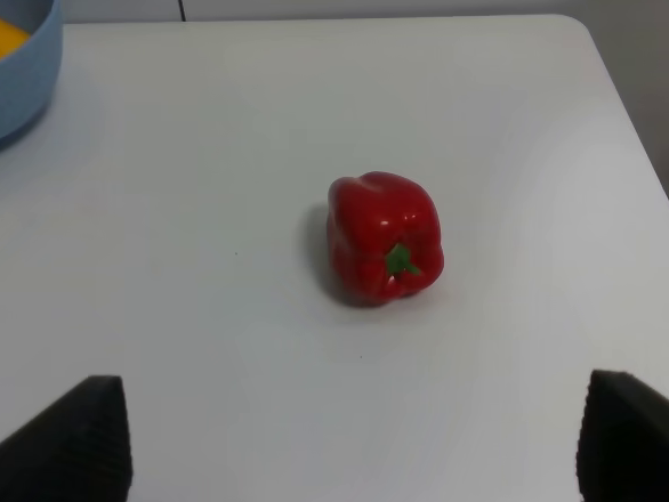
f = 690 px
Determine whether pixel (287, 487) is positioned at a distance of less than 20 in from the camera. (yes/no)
Yes
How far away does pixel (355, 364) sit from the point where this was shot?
Approx. 17.1 in
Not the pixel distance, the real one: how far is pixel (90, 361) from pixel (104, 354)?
Approx. 0.4 in
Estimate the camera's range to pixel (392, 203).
Approx. 17.3 in
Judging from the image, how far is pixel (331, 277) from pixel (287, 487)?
Approx. 5.9 in
